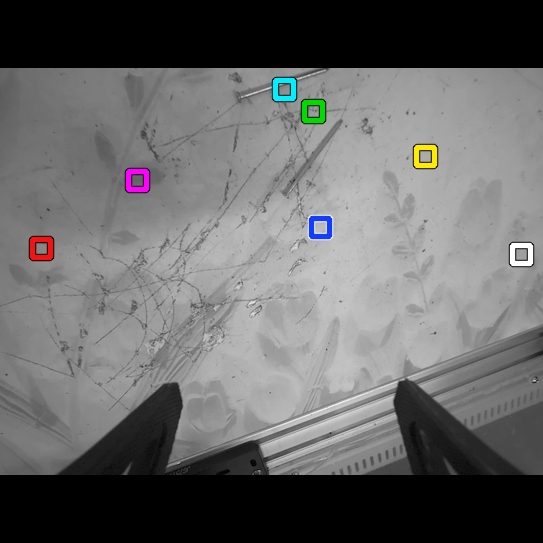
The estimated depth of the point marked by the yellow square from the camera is 8 inches.
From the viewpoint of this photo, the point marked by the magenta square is 7 inches away.
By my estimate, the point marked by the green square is 7 inches from the camera.
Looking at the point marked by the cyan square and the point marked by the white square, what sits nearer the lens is the point marked by the cyan square.
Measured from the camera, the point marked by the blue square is 8 inches away.
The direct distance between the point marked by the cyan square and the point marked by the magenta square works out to 5 inches.
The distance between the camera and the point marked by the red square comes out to 7 inches.
